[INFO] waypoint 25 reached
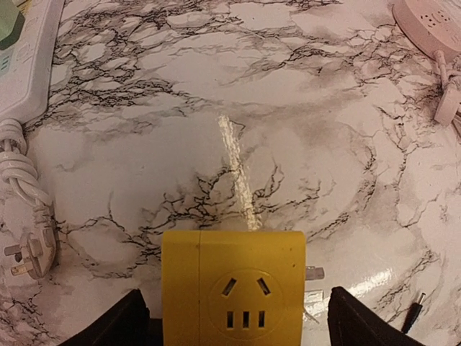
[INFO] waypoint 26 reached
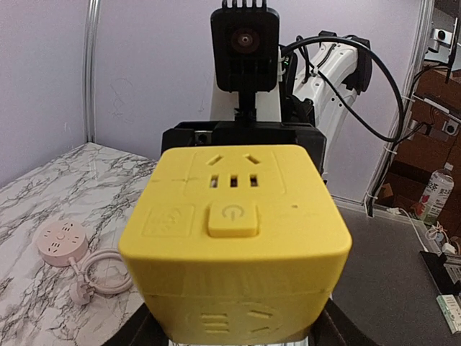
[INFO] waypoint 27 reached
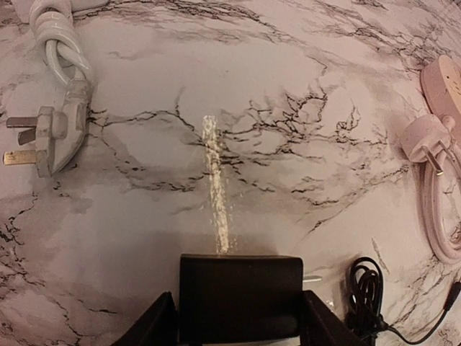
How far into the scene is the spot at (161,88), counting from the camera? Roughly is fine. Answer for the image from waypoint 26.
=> about 70 cm
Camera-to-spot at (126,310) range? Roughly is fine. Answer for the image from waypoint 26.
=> about 31 cm
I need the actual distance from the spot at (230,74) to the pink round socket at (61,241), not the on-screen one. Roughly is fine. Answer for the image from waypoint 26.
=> about 42 cm
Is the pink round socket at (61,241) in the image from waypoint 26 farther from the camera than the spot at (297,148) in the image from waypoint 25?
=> yes
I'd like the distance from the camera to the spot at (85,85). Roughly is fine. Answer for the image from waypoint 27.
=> about 10 cm
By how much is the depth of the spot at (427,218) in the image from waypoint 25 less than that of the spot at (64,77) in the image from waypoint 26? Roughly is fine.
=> 47 cm
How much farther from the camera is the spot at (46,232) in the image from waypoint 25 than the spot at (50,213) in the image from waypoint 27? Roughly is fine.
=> 3 cm
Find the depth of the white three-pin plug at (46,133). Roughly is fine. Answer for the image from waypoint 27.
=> about 8 cm
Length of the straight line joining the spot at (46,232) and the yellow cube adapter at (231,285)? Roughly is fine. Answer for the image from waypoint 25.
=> about 13 cm
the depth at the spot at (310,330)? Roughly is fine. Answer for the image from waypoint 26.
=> about 7 cm
